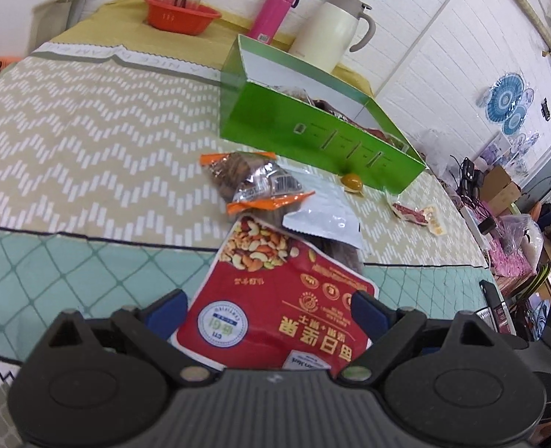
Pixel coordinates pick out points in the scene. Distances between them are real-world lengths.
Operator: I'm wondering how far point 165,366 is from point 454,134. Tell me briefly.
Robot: Point 454,134 and point 165,366 sit about 56 in from each other.
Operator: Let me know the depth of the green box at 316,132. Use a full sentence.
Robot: The picture puts the green box at 316,132 at a depth of 11 in.
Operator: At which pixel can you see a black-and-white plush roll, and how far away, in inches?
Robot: I can't tell, because I don't see any black-and-white plush roll.
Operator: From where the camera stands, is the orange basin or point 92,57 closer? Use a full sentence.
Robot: From the camera's viewpoint, the closer of the orange basin and point 92,57 is point 92,57.
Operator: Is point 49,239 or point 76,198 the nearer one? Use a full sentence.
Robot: From the camera's viewpoint, the closer of point 49,239 and point 76,198 is point 49,239.
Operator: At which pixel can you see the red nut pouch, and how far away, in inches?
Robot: 279,295, 7 in
